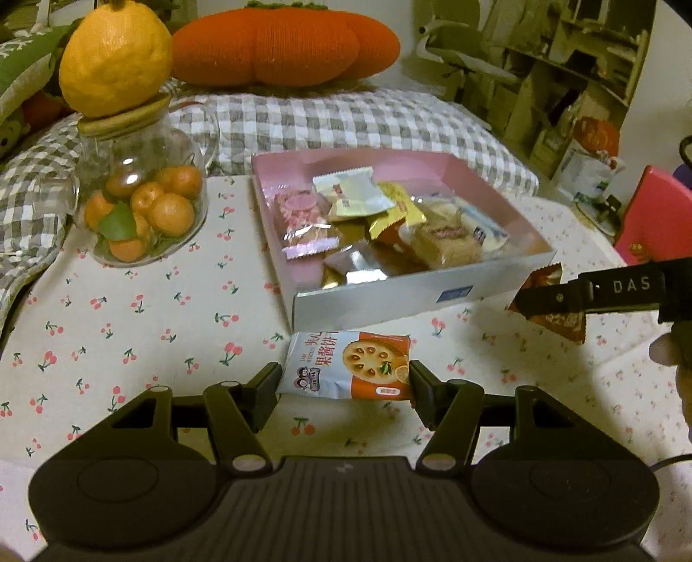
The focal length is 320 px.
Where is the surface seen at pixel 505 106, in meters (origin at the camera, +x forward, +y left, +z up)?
(1.831, -1.188, 1.365)

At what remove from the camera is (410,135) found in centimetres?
38.3

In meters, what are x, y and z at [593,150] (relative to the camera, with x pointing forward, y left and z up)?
(1.164, -1.301, 0.744)

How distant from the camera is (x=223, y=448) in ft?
0.209

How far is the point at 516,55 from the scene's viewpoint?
1.604 m

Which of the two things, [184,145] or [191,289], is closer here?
[191,289]

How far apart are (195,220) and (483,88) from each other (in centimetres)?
250.1

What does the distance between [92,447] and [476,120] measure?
2.213 meters

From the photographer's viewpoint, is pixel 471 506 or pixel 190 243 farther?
pixel 190 243

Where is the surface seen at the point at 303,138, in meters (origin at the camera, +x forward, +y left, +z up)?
(0.346, 0.046, 0.183)

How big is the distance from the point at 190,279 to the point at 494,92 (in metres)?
2.581

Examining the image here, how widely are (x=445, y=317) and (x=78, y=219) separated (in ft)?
1.087

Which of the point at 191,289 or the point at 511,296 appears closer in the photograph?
the point at 191,289

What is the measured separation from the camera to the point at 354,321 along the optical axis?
0.222 metres

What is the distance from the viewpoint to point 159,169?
0.235 m

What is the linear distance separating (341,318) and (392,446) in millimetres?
89

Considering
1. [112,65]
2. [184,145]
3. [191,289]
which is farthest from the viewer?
[184,145]

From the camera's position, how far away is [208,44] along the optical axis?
0.272m

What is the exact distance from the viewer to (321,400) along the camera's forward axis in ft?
0.622

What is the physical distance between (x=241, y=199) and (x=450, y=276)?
22.0 cm

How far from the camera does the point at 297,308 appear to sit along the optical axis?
0.623 ft

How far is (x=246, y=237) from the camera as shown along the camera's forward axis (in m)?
0.278

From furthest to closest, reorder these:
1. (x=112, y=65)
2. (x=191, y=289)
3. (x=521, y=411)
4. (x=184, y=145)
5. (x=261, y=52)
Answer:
(x=261, y=52) > (x=184, y=145) > (x=191, y=289) > (x=112, y=65) > (x=521, y=411)
